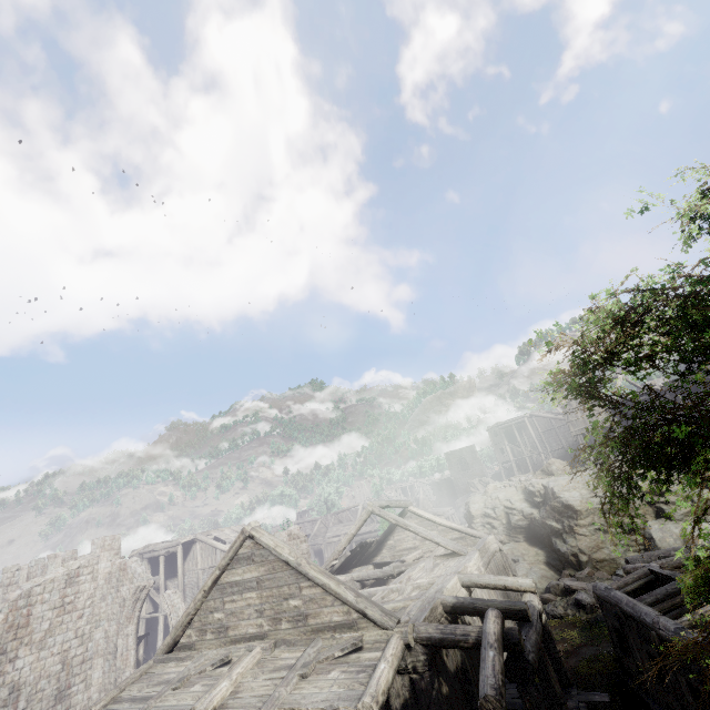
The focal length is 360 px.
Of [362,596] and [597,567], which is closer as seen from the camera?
[362,596]

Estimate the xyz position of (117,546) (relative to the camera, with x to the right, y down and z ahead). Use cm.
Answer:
(-1700, 1367, 2536)

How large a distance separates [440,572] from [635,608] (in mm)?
6129

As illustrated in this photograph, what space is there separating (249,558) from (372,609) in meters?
4.29

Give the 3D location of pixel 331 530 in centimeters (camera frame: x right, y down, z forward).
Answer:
(-332, 2444, 4934)

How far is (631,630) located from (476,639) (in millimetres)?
7914

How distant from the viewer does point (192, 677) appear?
9.75m

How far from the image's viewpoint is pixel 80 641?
72.0 ft

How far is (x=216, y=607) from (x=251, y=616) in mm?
1437

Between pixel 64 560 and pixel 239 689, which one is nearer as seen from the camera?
pixel 239 689

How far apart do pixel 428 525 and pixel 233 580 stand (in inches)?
557

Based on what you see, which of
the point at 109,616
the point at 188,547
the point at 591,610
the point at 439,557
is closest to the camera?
the point at 439,557

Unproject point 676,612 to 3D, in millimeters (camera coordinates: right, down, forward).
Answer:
(9740, 7822, 10766)

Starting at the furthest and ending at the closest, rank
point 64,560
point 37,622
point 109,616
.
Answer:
point 64,560 → point 109,616 → point 37,622

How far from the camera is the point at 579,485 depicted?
1010 inches

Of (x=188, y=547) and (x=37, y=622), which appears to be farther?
(x=188, y=547)

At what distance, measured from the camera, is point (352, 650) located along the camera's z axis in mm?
8648

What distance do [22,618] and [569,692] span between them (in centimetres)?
2726

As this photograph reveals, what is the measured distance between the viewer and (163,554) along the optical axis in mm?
34219

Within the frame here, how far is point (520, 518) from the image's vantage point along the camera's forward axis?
27.6 m

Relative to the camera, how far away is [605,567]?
21.6 m

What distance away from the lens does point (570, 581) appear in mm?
20594

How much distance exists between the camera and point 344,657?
27.8ft
